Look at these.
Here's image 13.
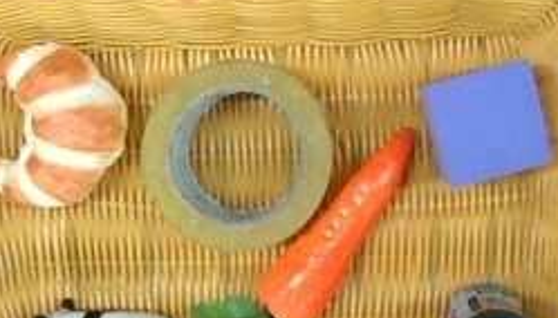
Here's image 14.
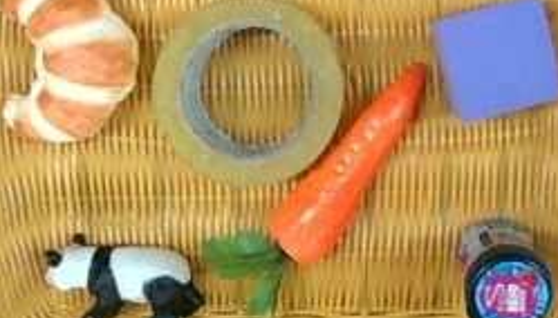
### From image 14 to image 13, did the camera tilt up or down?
Up

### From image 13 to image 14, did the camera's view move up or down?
Down

